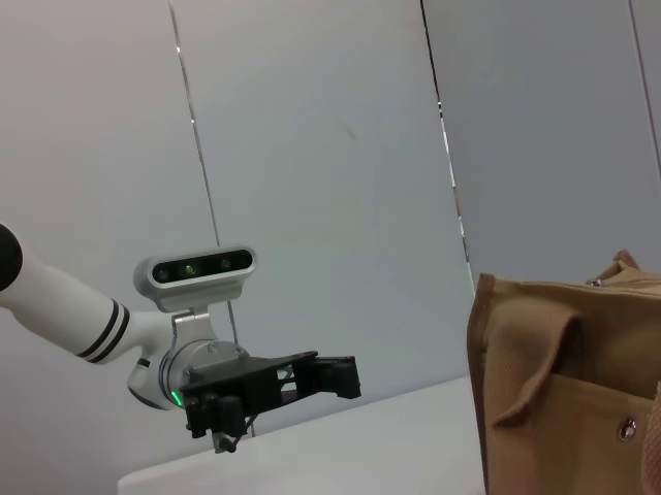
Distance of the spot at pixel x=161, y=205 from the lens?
around 887 millimeters

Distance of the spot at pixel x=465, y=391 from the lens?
around 939 millimeters

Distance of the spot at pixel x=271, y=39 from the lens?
around 944 millimeters

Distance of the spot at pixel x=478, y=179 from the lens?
around 964 millimeters

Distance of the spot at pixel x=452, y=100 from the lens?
around 990 millimeters

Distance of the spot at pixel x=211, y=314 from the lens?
around 902 millimeters

